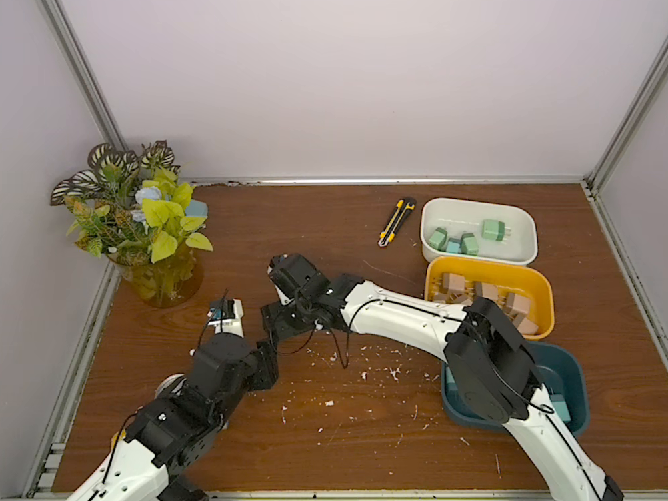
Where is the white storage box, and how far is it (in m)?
(472, 229), 1.111 m
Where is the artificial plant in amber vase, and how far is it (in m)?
(149, 219), 0.819 m
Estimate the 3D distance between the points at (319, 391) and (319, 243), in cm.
33.3
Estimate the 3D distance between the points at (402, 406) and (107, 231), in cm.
62.3
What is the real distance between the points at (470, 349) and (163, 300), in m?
0.687
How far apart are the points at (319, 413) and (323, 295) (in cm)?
27.8
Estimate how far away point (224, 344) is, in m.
0.619
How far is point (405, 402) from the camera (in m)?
0.877
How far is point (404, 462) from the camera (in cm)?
81.3
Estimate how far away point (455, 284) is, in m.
1.005
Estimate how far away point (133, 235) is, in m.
0.894
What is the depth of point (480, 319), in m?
0.576
